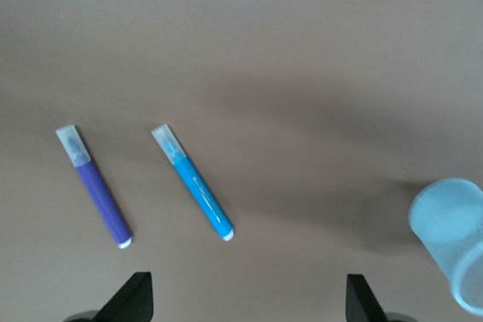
Q1. If the left half of the photo were blacked out, could you still see the blue cup?
a) no b) yes
A1. b

Q2. After mirroring the image top-to-bottom, is the blue cup on the left or right side?
a) left b) right
A2. b

